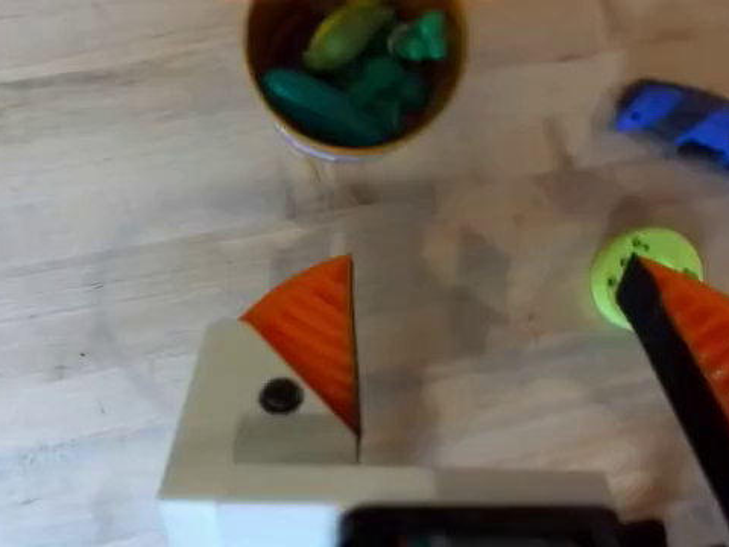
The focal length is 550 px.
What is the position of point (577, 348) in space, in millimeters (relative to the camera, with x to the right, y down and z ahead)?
(179, 63, 467)

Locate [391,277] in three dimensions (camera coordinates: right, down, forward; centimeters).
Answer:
(2.1, 0.3, 44.9)

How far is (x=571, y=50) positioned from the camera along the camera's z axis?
468 mm

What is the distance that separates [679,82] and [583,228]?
0.152 meters

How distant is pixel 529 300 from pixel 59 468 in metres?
0.394

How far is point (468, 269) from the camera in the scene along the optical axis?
0.457m

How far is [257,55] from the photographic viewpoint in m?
0.366

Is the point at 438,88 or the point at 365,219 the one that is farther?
the point at 365,219

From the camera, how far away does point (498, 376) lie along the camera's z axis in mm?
459

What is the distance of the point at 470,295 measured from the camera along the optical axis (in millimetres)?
457

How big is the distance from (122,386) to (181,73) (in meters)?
0.248

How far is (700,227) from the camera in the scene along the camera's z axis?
0.480 m

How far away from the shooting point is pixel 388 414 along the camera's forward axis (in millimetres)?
447

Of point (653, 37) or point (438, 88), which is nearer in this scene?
point (438, 88)

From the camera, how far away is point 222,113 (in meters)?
0.434

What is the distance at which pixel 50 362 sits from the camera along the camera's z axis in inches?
16.45

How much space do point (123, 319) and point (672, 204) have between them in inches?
18.17

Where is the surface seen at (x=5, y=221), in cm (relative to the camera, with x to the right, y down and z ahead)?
(-27.3, -4.0, 41.5)

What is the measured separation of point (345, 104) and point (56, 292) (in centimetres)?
26.1

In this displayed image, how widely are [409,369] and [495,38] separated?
282 mm
